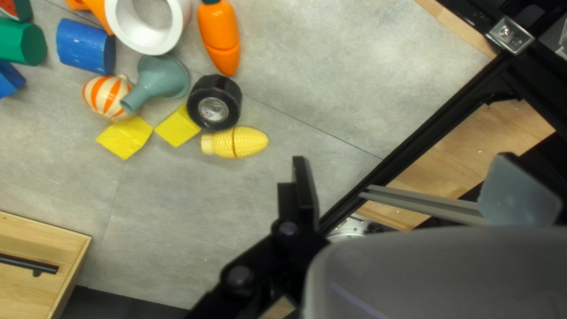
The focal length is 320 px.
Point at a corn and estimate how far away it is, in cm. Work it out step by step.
Location: (236, 142)
Edge pixels: (202, 151), (266, 135)
Size in pixels = sqrt((266 - 202)^2 + (151 - 135)^2) = 66 px
Physical size: about 8.0 cm
Depth = focal length * physical size / size in pixels = 320 * 8.0 / 66 = 38.8 cm
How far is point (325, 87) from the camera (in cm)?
35.1
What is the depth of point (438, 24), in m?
0.301
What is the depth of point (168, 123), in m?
0.352
